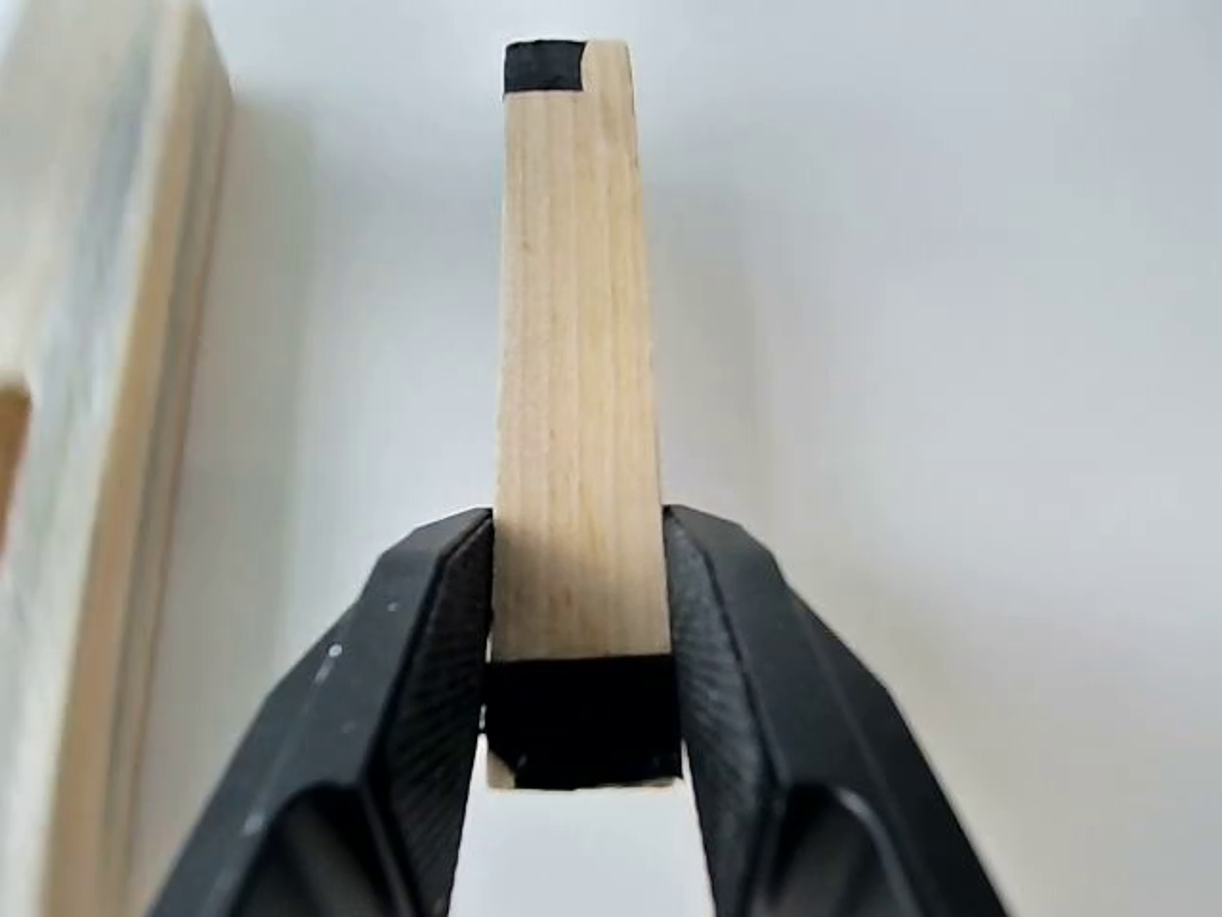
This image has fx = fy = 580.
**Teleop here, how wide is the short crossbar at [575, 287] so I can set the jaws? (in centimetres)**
2.7

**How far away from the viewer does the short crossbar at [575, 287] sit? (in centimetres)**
10.9

